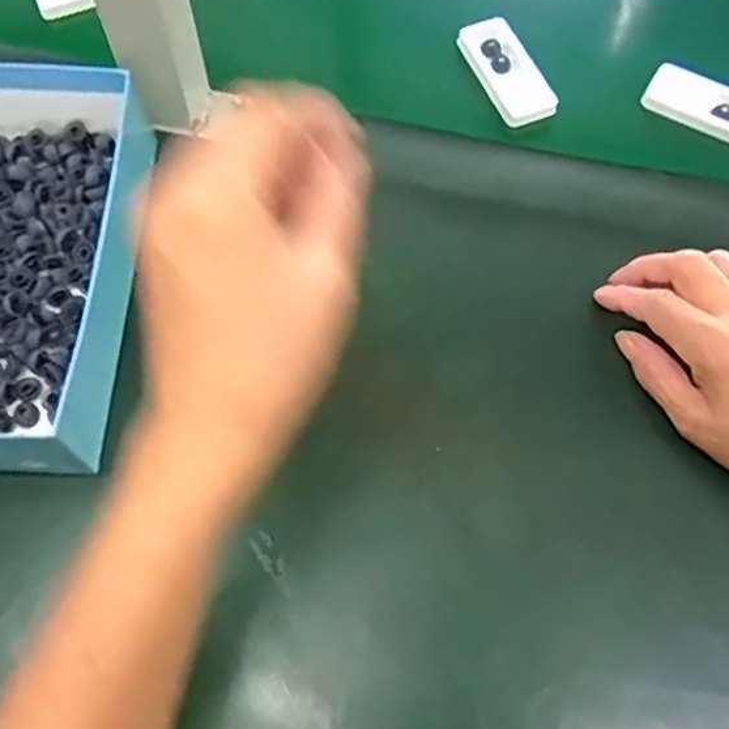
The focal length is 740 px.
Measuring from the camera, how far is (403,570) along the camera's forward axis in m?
0.471

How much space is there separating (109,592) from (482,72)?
0.422m

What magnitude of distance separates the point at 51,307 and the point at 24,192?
8.1 cm

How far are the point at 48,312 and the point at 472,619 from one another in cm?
31.0

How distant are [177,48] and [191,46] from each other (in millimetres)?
26

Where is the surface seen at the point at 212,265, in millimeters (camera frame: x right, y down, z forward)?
(-48, -31, 233)

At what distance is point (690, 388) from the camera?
1.199 feet

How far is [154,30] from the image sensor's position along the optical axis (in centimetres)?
40.5

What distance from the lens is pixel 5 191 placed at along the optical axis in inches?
17.45

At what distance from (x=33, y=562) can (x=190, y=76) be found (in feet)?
0.955

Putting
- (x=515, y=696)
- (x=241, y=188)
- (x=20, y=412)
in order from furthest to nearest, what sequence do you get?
(x=515, y=696) → (x=20, y=412) → (x=241, y=188)

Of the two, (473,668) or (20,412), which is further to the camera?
(473,668)

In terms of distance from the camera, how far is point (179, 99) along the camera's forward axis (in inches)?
17.51

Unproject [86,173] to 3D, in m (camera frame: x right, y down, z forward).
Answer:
(-0.166, -0.114, 0.447)

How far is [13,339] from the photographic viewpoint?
402mm

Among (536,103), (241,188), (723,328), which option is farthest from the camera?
(536,103)

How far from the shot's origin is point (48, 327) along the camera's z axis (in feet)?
1.339

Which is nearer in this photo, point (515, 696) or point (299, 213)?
point (299, 213)

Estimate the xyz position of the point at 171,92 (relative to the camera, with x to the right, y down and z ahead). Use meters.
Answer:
(-0.112, -0.159, 0.437)

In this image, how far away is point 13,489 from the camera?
0.376m

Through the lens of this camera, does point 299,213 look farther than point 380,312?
No

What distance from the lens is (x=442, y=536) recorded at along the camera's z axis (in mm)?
471

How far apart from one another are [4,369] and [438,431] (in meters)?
0.255
